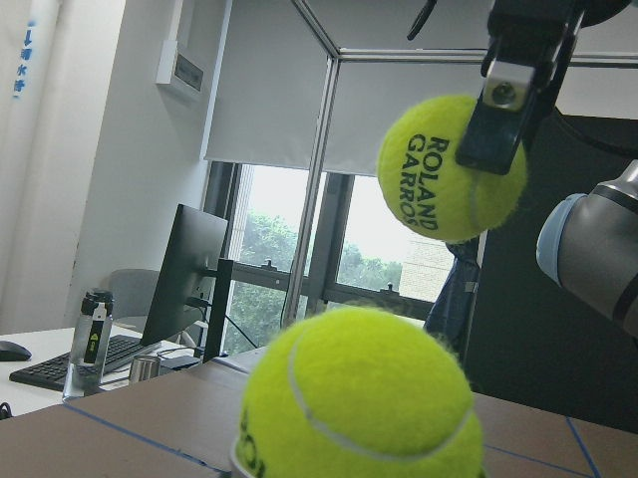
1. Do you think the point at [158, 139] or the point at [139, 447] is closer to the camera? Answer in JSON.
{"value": "point at [139, 447]"}
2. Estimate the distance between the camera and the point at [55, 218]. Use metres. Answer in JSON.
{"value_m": 2.25}
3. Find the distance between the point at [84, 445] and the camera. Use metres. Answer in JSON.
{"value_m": 0.59}
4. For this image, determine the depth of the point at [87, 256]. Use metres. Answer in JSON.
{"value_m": 2.26}
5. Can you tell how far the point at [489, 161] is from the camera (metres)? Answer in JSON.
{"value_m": 0.18}
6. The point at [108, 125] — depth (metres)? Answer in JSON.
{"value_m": 2.26}
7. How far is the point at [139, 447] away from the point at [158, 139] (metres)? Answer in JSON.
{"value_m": 2.25}
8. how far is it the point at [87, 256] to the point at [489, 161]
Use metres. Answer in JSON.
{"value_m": 2.40}
